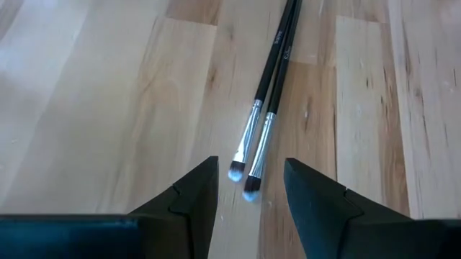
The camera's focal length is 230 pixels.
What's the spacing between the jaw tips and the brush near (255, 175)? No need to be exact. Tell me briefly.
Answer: My estimate: 1 inch.
